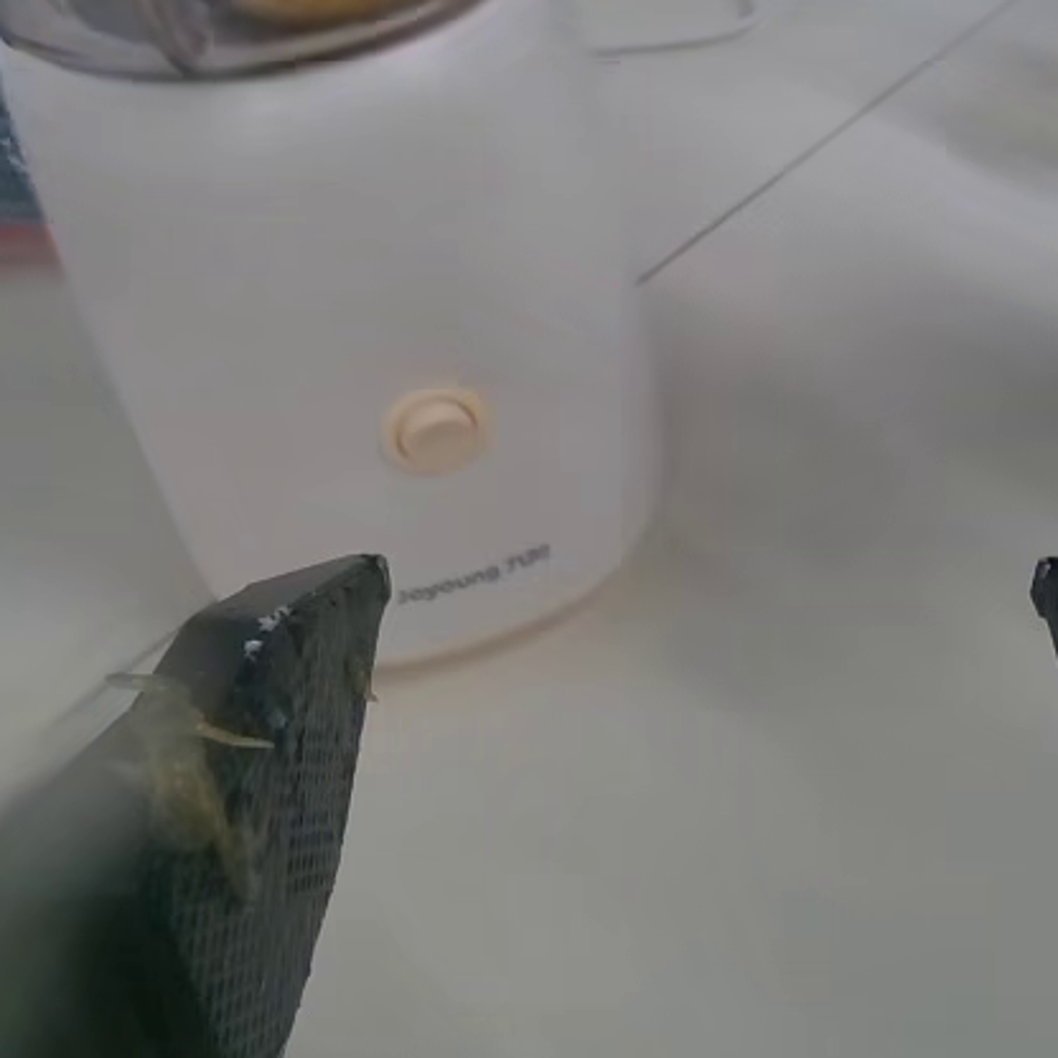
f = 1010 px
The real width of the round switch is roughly 2.2 centimeters.
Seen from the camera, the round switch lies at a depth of 21.4 centimeters.
